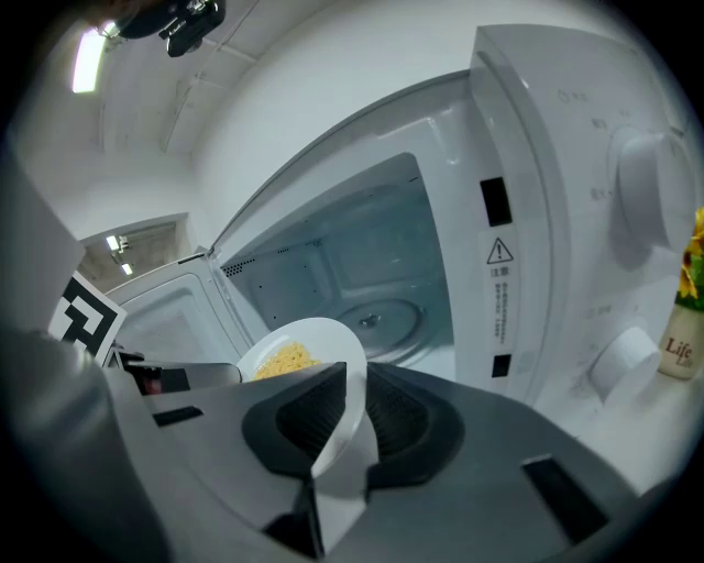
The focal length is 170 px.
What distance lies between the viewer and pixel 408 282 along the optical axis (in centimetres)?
38.5

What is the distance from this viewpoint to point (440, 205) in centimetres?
7.7

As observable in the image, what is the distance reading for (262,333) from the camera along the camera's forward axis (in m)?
0.262

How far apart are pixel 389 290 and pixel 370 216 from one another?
18.4 cm

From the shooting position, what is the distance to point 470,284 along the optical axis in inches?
3.28

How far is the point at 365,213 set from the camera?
0.341 meters

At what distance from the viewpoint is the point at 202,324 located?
0.194 metres

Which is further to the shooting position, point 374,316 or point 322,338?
point 374,316

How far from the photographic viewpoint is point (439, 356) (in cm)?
16.4

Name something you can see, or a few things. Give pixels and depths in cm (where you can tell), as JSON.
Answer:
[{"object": "glass turntable", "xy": [378, 318]}, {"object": "plate", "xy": [320, 348], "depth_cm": 14.0}]

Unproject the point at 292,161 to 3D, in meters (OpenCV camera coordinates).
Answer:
(-0.045, -0.086, 0.099)

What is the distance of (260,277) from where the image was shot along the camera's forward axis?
0.281 meters

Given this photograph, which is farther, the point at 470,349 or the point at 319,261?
the point at 319,261

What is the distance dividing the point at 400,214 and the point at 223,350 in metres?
0.411

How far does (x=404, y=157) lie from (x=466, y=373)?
0.151m

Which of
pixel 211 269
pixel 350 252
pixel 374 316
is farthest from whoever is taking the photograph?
pixel 350 252

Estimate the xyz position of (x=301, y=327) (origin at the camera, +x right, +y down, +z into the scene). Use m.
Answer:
(-0.053, 0.046, 0.157)

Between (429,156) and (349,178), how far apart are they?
4.8cm
